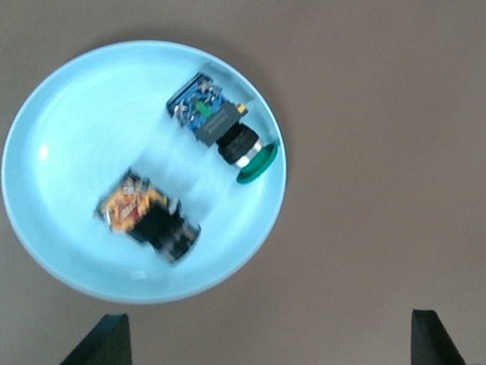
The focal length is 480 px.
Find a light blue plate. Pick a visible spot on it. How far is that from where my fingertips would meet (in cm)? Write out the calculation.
Where the fingertips would meet: pixel (273, 321), depth ≈ 16.4 cm
Light blue plate: pixel (96, 121), depth ≈ 31.9 cm
Ahead = object depth - fingertip depth = 31.9 - 16.4 = 15.5 cm
Right of the fingertips ≈ -12.9 cm
Down from the fingertips ≈ -7.6 cm
Straight-line distance = sqrt(ahead^2 + right^2 + down^2) = sqrt(15.5^2 + (-12.9)^2 + (-7.6)^2) = 21.6 cm
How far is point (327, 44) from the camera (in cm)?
35.6
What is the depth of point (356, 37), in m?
0.362
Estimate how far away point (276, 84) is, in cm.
35.2
